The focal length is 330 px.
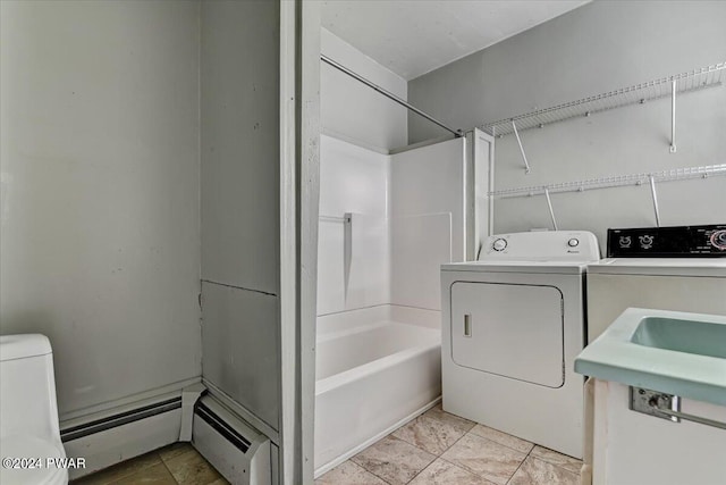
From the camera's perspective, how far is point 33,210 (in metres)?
1.31

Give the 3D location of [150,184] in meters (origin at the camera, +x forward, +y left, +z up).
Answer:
(1.61, 1.03, 0.28)

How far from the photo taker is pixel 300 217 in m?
1.20

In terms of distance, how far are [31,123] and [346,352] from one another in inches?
81.1

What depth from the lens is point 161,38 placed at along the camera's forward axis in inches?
65.2

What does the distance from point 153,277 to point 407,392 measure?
1.45 metres

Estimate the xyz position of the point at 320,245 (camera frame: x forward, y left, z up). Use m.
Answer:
(2.38, 0.31, -0.02)

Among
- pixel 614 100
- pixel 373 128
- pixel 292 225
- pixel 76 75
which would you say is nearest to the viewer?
pixel 292 225

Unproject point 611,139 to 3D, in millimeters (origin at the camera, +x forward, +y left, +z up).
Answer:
(2084, -1567, 650)

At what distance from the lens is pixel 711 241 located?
164 cm

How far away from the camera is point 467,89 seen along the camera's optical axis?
9.07 feet

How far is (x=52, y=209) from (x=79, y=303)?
403mm

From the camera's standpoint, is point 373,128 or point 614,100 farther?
point 373,128

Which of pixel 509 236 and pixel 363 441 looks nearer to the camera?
pixel 363 441

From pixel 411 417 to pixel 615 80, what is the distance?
240 centimetres

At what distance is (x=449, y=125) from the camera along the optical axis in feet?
9.49

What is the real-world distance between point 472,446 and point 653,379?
1368 millimetres

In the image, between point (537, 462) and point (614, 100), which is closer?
point (537, 462)

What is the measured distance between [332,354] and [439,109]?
225 cm

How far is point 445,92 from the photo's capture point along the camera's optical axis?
2.92 m

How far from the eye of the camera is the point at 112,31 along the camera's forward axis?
1512 mm

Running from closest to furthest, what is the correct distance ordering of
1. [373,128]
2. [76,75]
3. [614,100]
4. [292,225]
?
[292,225] → [76,75] → [614,100] → [373,128]

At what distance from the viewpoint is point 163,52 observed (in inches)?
65.5
